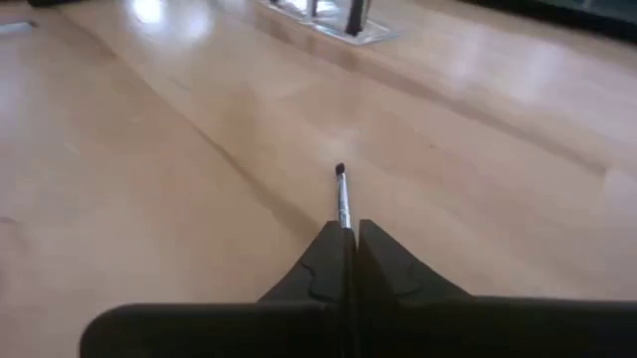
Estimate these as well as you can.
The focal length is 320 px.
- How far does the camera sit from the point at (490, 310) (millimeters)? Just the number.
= 36
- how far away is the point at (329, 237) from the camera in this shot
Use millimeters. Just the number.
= 91
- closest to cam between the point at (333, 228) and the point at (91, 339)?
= point at (91, 339)
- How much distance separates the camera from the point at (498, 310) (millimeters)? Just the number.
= 35
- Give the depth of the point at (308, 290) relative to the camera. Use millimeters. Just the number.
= 62
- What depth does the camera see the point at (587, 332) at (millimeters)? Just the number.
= 36
